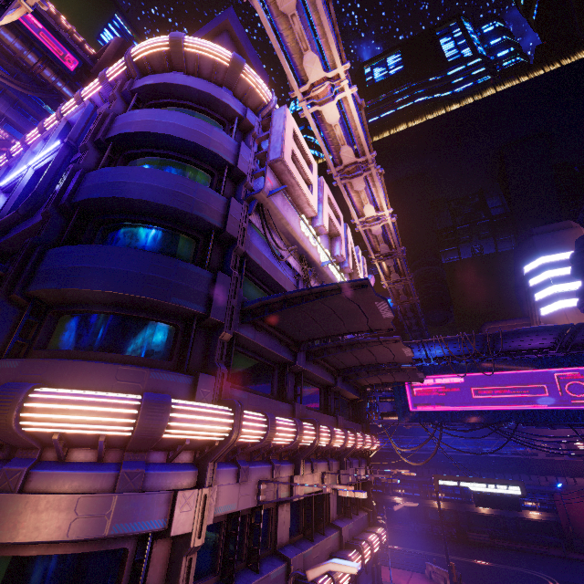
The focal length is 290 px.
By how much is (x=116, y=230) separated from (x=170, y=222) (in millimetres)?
1569

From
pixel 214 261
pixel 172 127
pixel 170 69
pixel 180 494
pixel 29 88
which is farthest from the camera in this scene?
pixel 29 88

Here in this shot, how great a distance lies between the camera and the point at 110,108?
11.1 m

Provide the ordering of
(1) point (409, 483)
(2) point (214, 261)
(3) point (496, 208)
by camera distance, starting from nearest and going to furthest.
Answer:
(2) point (214, 261)
(1) point (409, 483)
(3) point (496, 208)

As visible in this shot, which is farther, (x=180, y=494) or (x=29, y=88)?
(x=29, y=88)

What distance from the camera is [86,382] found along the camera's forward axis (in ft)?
20.0

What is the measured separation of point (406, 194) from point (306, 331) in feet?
250

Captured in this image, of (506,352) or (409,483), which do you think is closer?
(506,352)

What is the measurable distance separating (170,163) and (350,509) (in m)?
18.2

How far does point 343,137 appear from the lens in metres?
16.1

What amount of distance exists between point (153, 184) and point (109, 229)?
193 centimetres

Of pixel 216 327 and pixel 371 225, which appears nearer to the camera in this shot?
pixel 216 327

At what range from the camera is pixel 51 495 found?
17.1 ft

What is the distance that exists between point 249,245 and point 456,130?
258 ft

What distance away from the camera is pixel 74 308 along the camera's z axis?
734cm

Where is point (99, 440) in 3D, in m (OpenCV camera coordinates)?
(-3.58, 2.76, 5.44)

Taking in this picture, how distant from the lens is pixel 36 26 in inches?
1190

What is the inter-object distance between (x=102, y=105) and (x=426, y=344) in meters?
24.0

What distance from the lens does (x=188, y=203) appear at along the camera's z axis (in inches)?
353

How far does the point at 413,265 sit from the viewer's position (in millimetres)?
69938

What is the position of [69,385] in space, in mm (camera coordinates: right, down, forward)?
(-4563, 1921, 5996)

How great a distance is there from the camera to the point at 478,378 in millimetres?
22078

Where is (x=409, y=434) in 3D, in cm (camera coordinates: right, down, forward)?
(2097, 2554, 5222)
